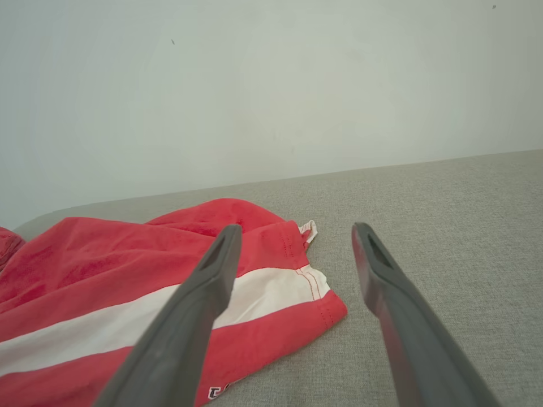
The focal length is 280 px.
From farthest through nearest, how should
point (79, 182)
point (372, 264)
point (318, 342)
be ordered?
point (79, 182) > point (318, 342) > point (372, 264)

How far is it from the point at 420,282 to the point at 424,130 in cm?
42.5

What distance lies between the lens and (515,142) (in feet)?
1.590

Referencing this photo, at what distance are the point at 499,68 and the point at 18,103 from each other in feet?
3.340

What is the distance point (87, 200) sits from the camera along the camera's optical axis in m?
0.788

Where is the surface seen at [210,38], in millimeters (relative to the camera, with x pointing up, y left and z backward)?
(305, 110, -545)

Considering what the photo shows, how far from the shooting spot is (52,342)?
0.202 meters

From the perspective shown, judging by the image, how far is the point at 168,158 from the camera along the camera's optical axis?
2.218 ft

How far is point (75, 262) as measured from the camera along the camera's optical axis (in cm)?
25.3

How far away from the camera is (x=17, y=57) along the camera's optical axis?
654mm

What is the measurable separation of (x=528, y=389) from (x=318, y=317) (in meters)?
0.126

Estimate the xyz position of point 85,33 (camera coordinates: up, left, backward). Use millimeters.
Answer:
(334, 363, -596)

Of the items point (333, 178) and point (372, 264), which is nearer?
point (372, 264)

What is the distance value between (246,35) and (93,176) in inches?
20.27

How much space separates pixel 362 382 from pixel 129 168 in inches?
27.96

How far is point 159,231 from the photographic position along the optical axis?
0.273 m

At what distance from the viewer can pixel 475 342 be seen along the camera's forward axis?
150mm

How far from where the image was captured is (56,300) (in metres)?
0.218

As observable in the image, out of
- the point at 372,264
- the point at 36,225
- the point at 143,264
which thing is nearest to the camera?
the point at 372,264

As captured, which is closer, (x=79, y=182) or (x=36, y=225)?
(x=36, y=225)

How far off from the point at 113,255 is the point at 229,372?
13.8cm

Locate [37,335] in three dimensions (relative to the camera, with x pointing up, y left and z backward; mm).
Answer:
(-95, 168, -204)
